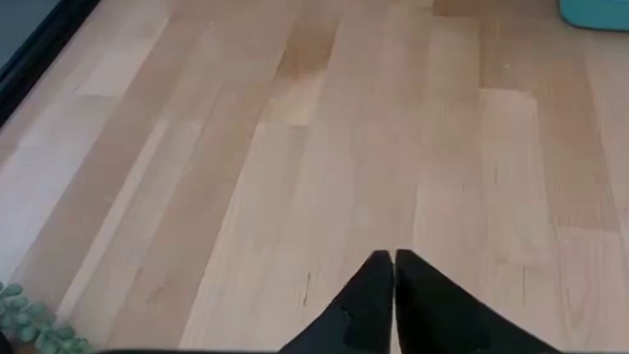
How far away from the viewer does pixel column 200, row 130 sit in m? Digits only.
0.372
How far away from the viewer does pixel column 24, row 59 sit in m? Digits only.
0.433
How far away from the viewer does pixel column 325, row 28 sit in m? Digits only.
0.431
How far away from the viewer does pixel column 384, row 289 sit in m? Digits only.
0.079
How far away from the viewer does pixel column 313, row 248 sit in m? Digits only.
0.291
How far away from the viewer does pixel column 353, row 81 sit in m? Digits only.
0.381
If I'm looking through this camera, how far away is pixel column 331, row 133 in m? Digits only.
0.350
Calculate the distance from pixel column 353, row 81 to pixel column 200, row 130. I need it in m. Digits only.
0.143
